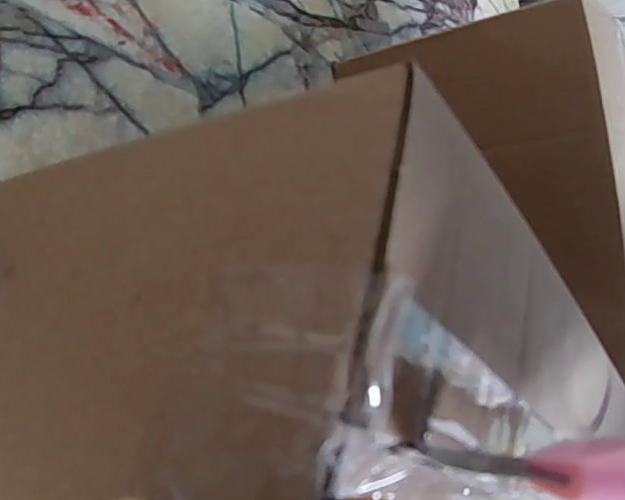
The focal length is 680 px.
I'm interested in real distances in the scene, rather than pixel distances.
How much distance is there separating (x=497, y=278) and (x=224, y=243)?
0.06 meters

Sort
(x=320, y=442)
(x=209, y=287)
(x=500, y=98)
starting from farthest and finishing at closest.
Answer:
(x=500, y=98)
(x=209, y=287)
(x=320, y=442)

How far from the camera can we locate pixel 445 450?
0.377 ft

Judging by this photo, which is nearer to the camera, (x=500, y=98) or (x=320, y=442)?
(x=320, y=442)

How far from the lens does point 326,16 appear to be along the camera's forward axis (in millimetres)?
401

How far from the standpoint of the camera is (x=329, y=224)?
111 millimetres

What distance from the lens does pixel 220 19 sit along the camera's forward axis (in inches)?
12.63

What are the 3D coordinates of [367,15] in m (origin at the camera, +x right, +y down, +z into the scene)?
(0.040, -0.161, 0.444)

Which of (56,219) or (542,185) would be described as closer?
(56,219)

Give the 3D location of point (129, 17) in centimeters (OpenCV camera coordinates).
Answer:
(-7.9, -10.1, 27.2)

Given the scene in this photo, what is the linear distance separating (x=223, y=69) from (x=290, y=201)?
0.22m

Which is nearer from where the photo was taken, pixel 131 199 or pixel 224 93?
pixel 131 199

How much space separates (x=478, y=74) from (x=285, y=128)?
0.805 feet

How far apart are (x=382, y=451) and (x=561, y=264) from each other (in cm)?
24.6

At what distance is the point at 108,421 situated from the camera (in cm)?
12.1

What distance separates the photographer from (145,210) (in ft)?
0.47

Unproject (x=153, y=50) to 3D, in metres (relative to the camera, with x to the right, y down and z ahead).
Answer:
(-0.070, -0.088, 0.284)

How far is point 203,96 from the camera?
0.31 meters

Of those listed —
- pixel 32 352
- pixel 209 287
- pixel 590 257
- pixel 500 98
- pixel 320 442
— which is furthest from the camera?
pixel 500 98

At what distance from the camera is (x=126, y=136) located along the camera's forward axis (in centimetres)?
26.9

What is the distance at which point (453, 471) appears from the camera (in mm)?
117

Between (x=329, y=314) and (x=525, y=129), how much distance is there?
261mm

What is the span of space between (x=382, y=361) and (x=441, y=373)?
2.1 cm
